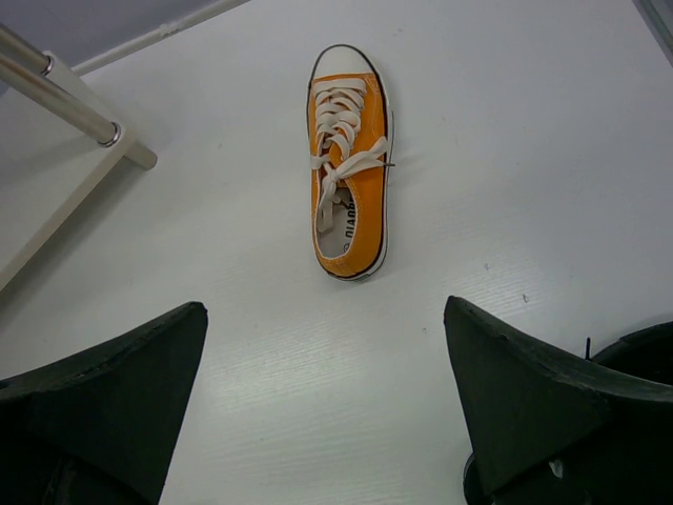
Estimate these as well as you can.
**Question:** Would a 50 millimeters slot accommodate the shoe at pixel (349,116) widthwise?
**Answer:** no

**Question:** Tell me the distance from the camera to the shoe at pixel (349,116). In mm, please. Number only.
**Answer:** 381

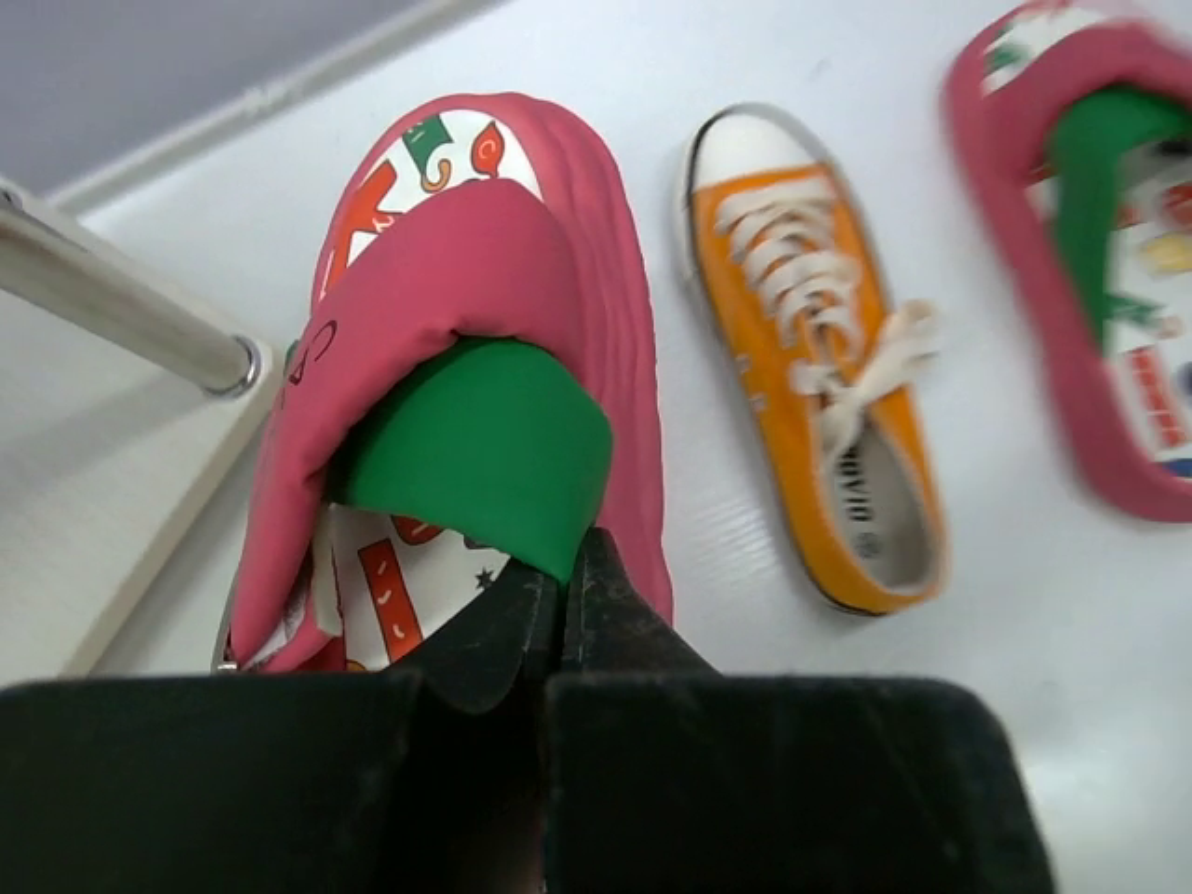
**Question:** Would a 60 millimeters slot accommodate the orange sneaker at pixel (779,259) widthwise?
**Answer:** no

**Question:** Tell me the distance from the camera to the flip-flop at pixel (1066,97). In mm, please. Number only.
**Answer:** 291

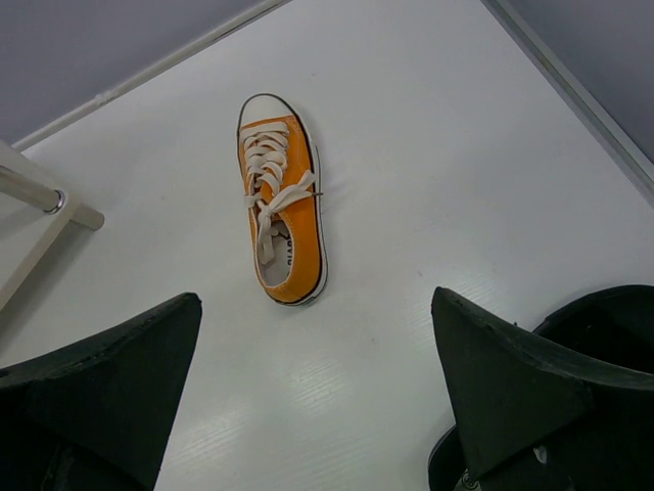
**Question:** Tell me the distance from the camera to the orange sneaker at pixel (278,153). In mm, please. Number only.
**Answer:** 409

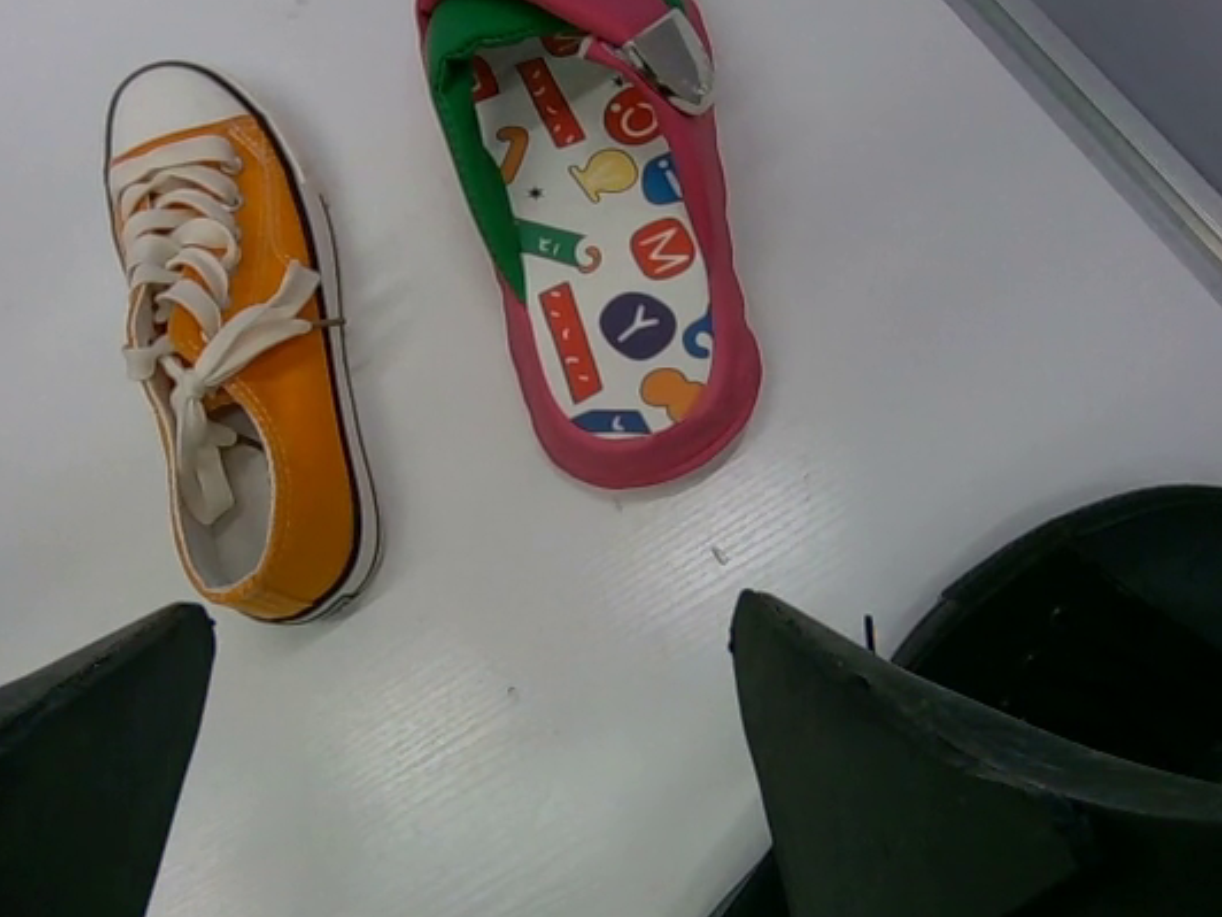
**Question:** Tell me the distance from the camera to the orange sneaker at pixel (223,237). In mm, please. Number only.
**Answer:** 338

